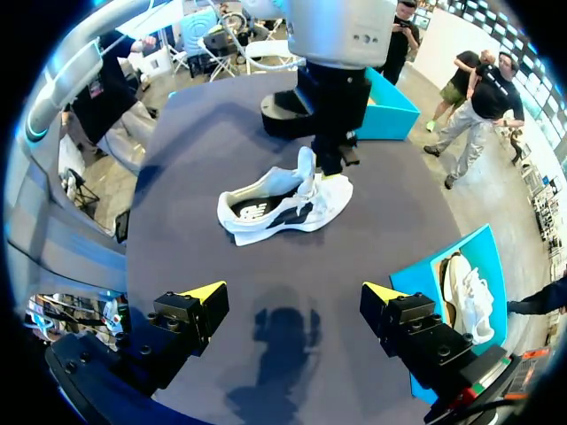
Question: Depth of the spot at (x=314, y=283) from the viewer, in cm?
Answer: 36cm

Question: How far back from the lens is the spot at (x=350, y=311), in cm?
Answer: 34cm

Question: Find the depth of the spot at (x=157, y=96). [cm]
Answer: 202cm

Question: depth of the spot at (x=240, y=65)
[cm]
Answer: 238cm

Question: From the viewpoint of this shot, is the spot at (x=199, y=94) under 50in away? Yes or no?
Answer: yes

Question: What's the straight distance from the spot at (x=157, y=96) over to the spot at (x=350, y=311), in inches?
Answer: 148in

